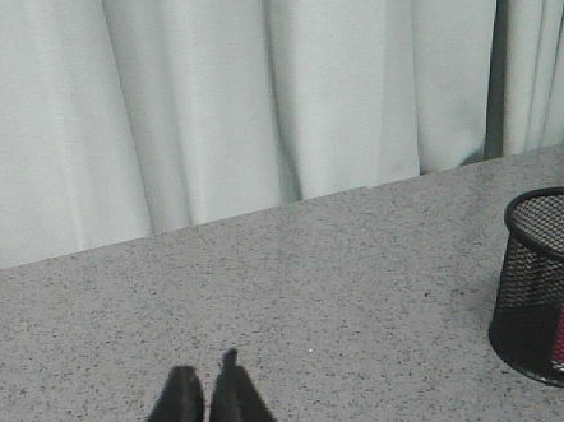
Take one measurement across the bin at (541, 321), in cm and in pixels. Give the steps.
Physical span ≈ 12.3 cm
Edge pixels: (551, 188), (551, 384)
Span in the image = 384 - 188 = 196 px
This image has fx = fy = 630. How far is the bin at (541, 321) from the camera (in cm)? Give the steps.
Distance from the camera = focal length * physical span / span in the image = 630 * 12.3 / 196 = 39.5 cm
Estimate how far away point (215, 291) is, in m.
0.503
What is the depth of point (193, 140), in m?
0.557
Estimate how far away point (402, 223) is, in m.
0.568
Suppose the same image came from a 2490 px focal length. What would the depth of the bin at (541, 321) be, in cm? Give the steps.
Distance from the camera = focal length * physical span / span in the image = 2490 * 12.3 / 196 = 156.3 cm
